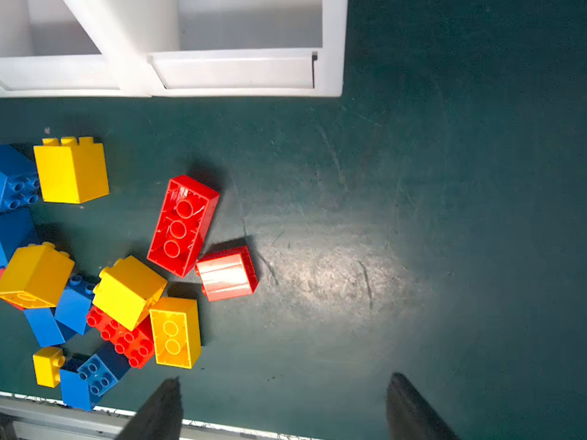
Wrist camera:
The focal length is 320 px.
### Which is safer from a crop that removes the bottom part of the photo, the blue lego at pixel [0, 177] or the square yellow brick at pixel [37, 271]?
the blue lego

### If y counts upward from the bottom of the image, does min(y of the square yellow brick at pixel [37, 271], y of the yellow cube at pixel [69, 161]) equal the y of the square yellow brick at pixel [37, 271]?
yes

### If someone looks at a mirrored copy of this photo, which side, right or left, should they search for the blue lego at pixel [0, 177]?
right

